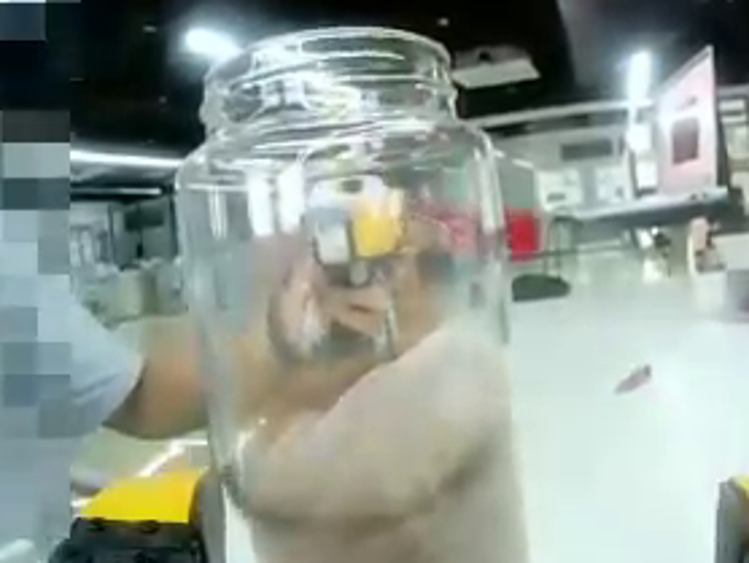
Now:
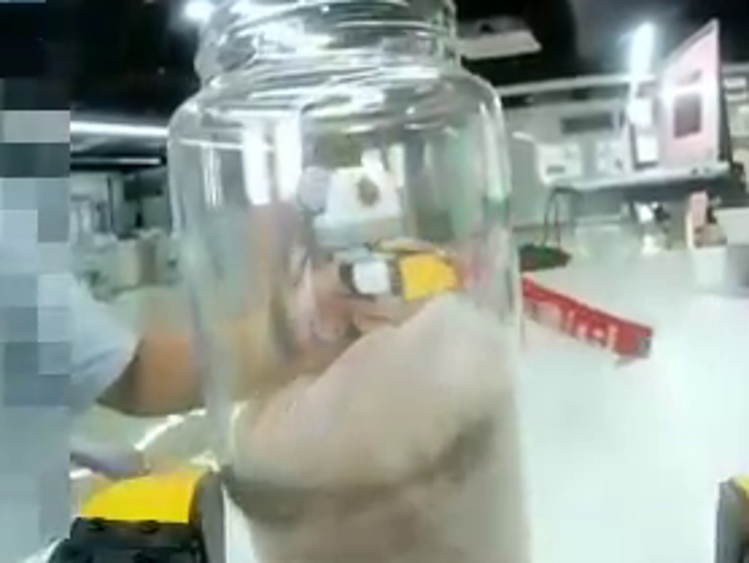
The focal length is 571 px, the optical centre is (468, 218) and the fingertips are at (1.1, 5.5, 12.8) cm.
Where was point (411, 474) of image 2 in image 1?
[414, 504]
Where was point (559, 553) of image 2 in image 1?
out of view
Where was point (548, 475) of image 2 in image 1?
[548, 498]
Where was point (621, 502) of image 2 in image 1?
[621, 524]
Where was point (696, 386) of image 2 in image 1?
[695, 410]
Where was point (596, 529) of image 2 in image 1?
[598, 551]
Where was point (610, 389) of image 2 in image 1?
[609, 414]
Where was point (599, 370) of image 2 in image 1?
[599, 396]
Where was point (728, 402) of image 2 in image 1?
[728, 424]
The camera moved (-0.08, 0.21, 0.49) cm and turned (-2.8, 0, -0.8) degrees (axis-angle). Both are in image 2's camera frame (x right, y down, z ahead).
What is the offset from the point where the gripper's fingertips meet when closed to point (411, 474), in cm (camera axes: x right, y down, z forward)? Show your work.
Same point in image 1: (414, 504)
Lens distortion: too large to triangulate
Depth ≈ 9.8 cm
Right of the camera ≈ -1.1 cm
Down from the camera ≈ 4.7 cm
From the fingertips = (right, down, depth) − fingertips = (-1.1, 4.7, 9.8) − (1.1, 5.5, 12.8) = (-2.2, -0.8, -3.0) cm
Is that point where the fingertips would close? maybe
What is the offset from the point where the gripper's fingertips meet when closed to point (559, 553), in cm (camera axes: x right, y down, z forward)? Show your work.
Same point in image 1: out of view, so can't triangulate
Depth ≈ 17.0 cm
Right of the camera ≈ 3.1 cm
Down from the camera ≈ 11.5 cm
From the fingertips = (right, down, depth) − fingertips = (3.1, 11.5, 17.0) − (1.1, 5.5, 12.8) = (2.0, 6.0, 4.2) cm
Is that point where the fingertips would close? no
